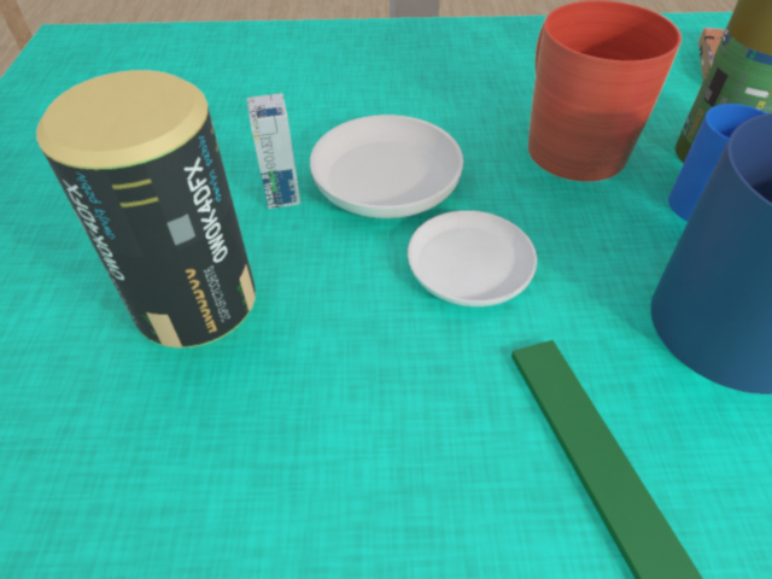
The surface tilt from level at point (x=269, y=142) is 90 deg.
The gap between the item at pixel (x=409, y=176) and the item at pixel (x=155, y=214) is 2.7 inches.
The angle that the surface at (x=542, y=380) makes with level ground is 0 deg.
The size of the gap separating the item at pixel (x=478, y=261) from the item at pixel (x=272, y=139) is 3.2 inches.
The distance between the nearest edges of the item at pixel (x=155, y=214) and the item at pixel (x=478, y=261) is 3.4 inches.
